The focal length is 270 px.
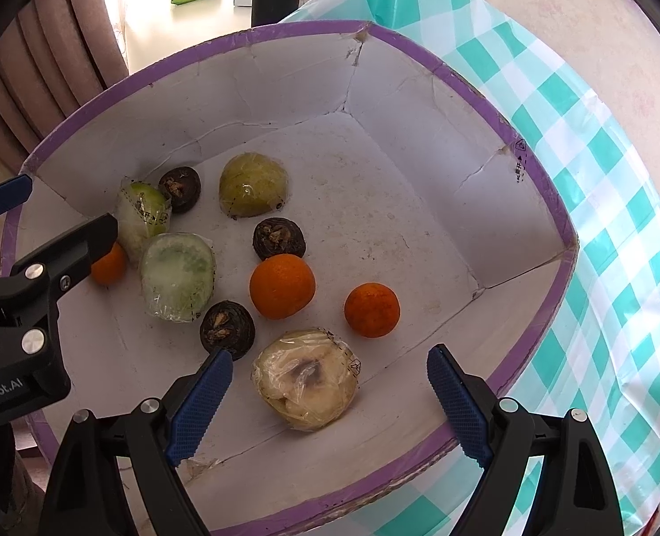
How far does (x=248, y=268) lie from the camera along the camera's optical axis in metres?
0.20

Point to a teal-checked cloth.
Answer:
[595,232]

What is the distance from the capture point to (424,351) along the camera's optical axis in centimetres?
18.5

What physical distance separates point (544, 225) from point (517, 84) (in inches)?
11.18

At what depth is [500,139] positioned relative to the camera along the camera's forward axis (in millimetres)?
152

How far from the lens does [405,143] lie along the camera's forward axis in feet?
0.75

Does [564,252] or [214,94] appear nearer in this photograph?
[564,252]

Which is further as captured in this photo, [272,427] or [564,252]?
[272,427]

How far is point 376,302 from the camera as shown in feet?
0.57

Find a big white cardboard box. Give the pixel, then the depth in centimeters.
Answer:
(418, 130), 20.8 centimeters

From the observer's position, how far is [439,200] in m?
0.23

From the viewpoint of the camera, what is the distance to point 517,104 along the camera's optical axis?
259mm

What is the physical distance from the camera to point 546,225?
14.2cm

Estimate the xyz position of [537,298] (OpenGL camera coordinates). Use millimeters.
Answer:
(117, -16, -121)

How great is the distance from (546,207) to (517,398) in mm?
186

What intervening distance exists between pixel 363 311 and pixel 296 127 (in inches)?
7.67

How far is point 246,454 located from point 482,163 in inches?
10.88

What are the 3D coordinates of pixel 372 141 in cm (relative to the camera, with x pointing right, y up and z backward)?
(4.3, 13.0, -25.7)

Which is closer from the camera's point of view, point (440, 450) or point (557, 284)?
point (440, 450)
